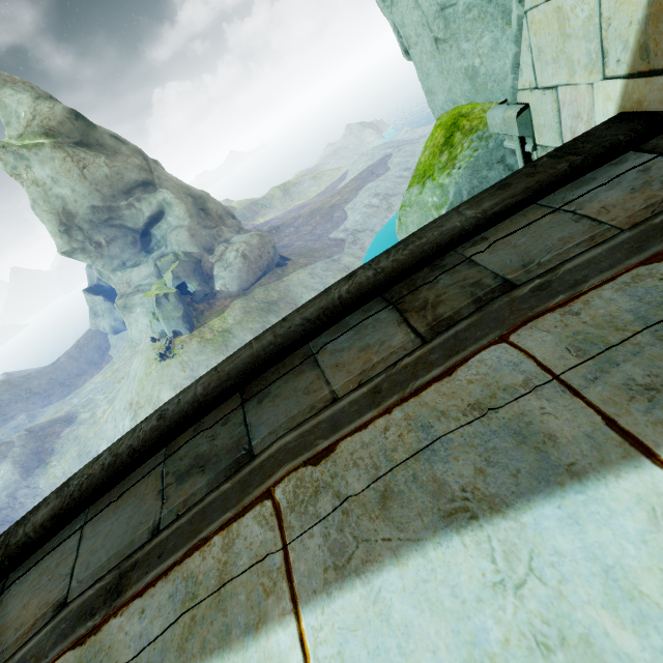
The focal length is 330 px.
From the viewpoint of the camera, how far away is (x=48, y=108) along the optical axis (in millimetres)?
31562

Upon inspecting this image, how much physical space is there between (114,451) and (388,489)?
1.62 metres

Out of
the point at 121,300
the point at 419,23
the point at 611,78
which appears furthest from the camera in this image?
the point at 121,300

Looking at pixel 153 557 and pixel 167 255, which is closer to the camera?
pixel 153 557

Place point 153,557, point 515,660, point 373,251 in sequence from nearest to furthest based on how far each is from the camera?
point 515,660, point 153,557, point 373,251

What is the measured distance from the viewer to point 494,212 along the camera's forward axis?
166 centimetres

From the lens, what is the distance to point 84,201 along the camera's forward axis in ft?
108

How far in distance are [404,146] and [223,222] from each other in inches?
1372

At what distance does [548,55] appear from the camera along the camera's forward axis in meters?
2.00

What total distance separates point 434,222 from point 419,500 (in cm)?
149

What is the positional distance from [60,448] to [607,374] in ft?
155

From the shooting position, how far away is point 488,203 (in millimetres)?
1724

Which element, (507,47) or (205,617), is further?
(507,47)

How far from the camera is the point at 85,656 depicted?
1086 mm

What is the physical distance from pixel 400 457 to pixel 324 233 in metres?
44.6

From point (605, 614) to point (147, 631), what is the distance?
1.23 metres

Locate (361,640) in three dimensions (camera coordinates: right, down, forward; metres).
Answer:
(0.07, 0.70, 0.75)

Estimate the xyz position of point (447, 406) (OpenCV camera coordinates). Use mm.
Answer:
(376, 244, 1079)

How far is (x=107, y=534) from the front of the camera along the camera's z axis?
1481mm

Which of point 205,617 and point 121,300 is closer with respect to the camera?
point 205,617

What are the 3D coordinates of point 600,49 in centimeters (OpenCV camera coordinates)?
(135, -142, 167)

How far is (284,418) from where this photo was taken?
1444mm

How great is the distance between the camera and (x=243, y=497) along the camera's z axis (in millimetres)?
1233
